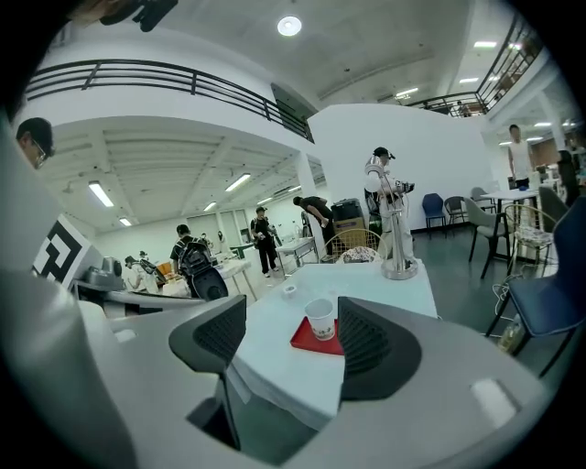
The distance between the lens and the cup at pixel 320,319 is 0.9 feet.
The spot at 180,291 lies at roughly 4.6 feet from the camera.
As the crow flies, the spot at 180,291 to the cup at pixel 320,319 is 6.4 feet.
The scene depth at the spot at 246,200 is 17.6 feet.
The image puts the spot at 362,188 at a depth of 9.0 feet.
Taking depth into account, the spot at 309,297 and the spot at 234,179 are 13.0 feet apart.
